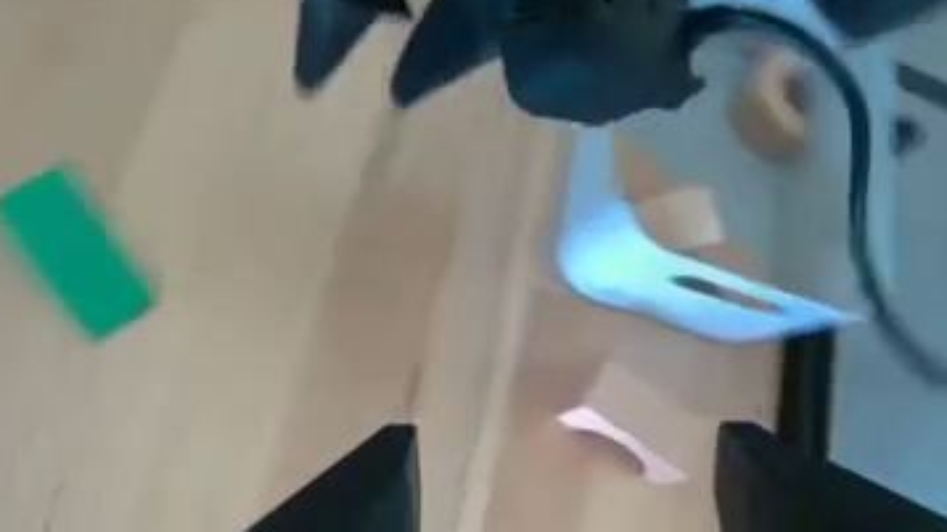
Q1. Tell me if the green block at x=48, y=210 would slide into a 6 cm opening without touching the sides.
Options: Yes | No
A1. Yes

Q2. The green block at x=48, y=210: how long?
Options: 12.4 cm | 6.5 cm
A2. 6.5 cm

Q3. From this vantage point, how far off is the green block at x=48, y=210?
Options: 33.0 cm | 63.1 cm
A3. 33.0 cm

